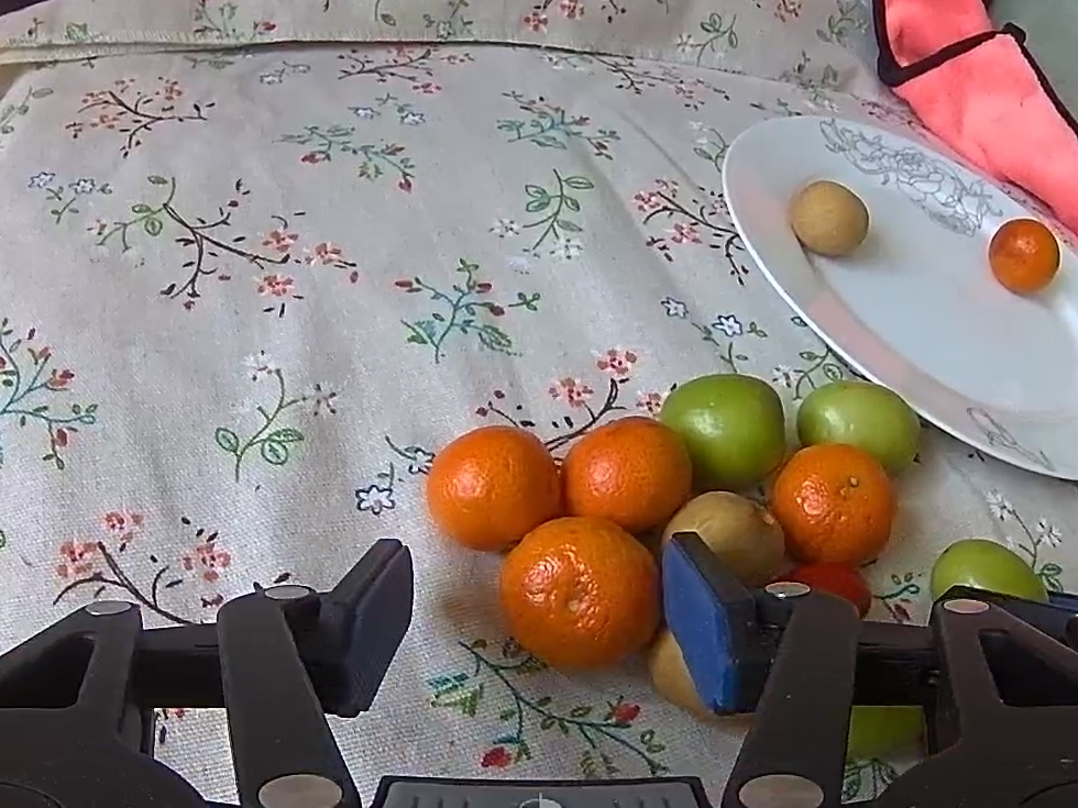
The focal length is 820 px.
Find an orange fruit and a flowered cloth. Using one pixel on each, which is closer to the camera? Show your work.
Orange fruit: pixel (575, 588), depth ≈ 15.7 cm
Flowered cloth: pixel (276, 227), depth ≈ 25.1 cm
Comparison: 15.7 < 25.1
Answer: orange fruit
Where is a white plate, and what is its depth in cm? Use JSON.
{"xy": [1046, 379], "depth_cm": 27.2}
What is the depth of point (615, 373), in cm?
23.4
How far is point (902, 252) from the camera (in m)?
0.306
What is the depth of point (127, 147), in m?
0.263
